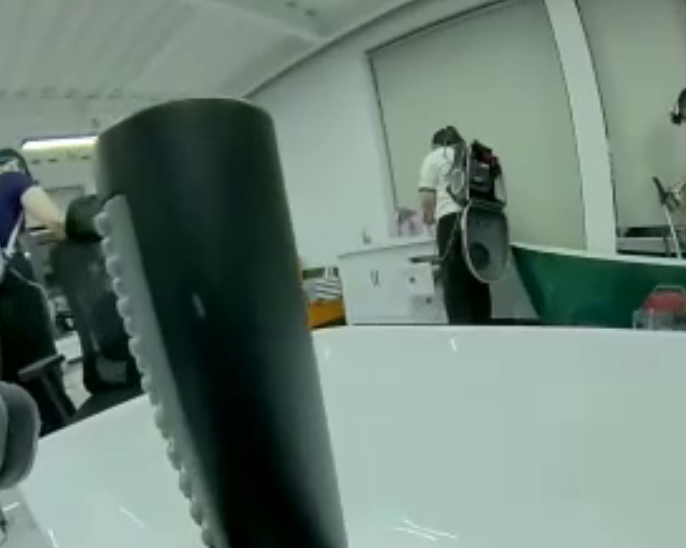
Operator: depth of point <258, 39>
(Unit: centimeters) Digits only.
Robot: 361.5
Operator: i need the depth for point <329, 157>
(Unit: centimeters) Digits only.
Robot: 394.0
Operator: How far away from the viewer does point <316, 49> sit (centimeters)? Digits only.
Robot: 365.2
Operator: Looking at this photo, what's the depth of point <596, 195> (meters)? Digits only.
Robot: 2.607
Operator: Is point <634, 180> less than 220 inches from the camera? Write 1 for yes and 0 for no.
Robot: 1
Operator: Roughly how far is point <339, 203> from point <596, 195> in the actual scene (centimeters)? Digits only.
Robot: 228.7
